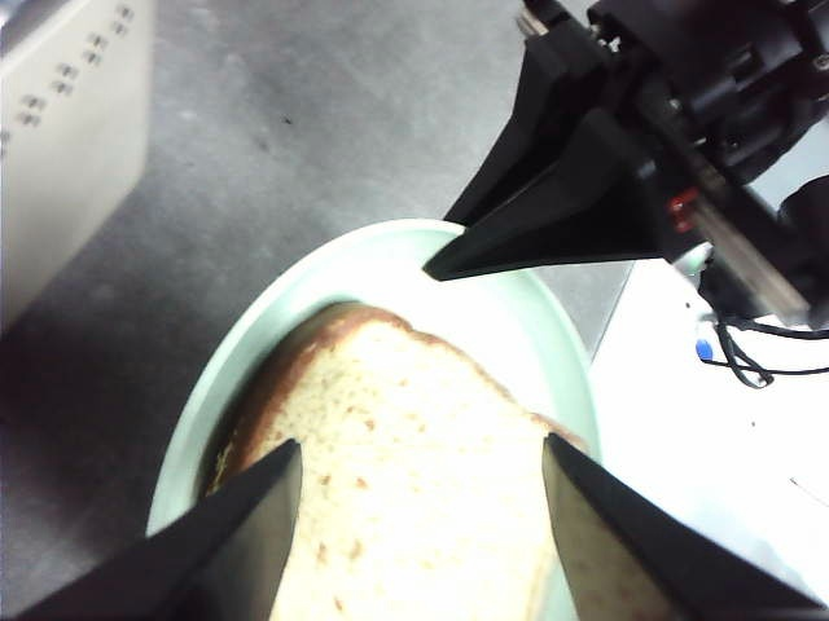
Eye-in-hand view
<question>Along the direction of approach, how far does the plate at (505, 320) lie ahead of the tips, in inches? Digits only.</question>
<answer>4.5</answer>
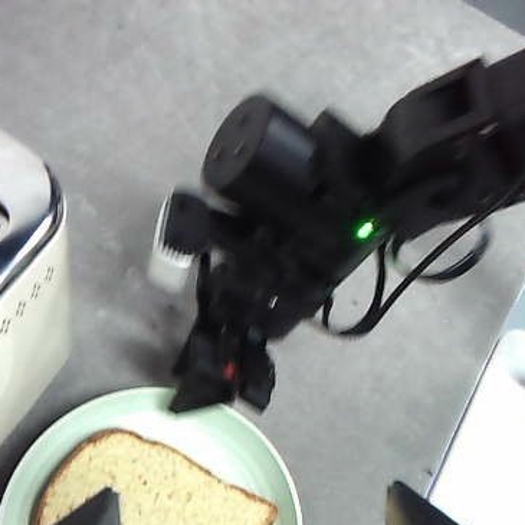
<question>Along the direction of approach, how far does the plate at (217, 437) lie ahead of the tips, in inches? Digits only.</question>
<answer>13.2</answer>
